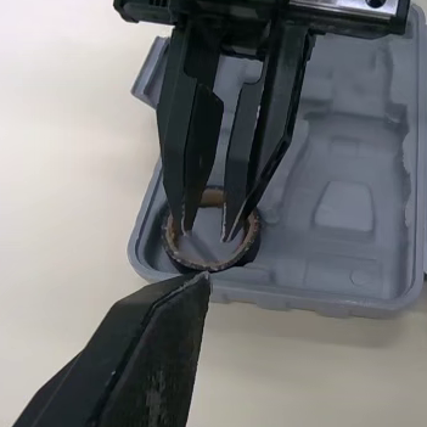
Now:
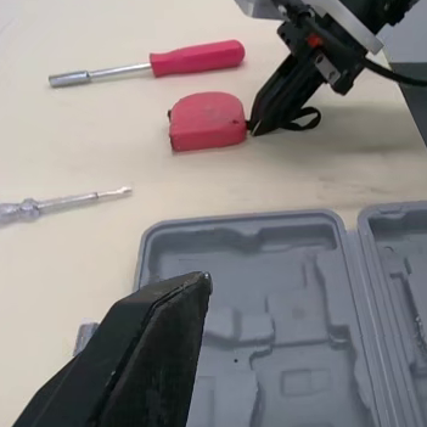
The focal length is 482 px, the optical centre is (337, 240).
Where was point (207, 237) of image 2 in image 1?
hidden
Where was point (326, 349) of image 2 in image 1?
[380, 127]
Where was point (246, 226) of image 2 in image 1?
hidden
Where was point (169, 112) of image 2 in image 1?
out of view
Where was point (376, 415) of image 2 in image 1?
[413, 184]
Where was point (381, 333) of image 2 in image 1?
out of view
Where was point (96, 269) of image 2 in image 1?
hidden
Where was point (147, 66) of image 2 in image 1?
out of view
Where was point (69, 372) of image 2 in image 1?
on the gripper
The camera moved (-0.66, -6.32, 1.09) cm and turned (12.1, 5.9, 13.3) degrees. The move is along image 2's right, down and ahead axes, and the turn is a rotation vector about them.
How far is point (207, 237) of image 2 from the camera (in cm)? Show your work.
Match in image 1: hidden, so can't triangulate
Depth ≈ 29.2 cm
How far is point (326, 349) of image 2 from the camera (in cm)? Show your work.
Match in image 1: (380, 127)
Lens distortion: small
Without the rotation = (380, 127) rotated by (-12.1, -5.9, -13.3) degrees = (315, 229)
Parallax in y = 229 − 349 = -120 px
Pixels from centre = 229 − 240 = -11 px
Depth = (focal length × move down − pixels from centre × move ahead) ÷ parallax = (482 × (-6.32) − (-11) × 1.09) ÷ (-120) = (-3046.24 − (-11.99)) ÷ (-120) = -3034.25 ÷ (-120) = 25.3 cm
